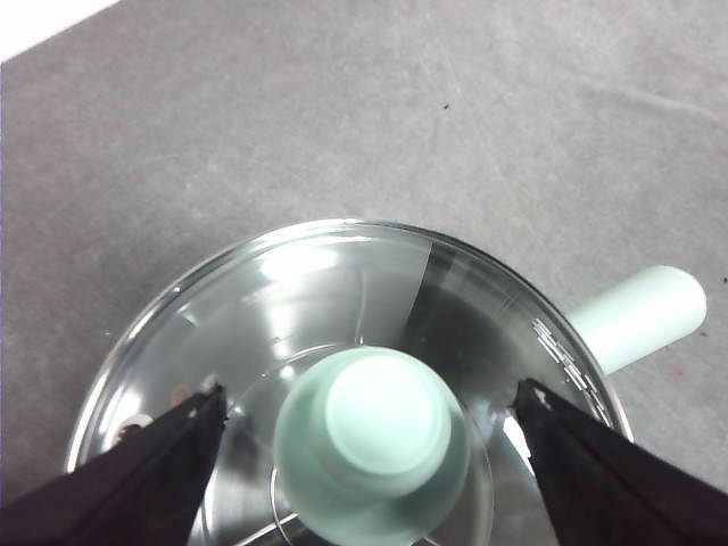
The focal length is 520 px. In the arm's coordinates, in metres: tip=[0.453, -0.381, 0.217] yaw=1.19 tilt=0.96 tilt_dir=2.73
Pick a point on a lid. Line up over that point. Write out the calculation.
Lid: at (304, 292)
Spot straight below the gripper: (376, 397)
Offset right in the image ≈ -0.024 m
Offset up in the image ≈ 0.055 m
Image right, in the arm's axes = (cos(yaw), sin(yaw)) = (cos(1.19), sin(1.19)) = (0.372, 0.928)
Image up, in the arm's axes = (-sin(yaw), cos(yaw)) = (-0.928, 0.372)
Move = offset right · image right + offset up · image up = -0.024 · (0.372, 0.928) + 0.055 · (-0.928, 0.372) = (-0.060, -0.002) m
Target = tip + move = (0.453, -0.381) + (-0.060, -0.002) = (0.393, -0.383) m
Length of the move = √((-0.060)² + (-0.002)²) = 0.060 m
Lined up before moving (within 0.02 m)? 0.060 ≥ 0.02, so no
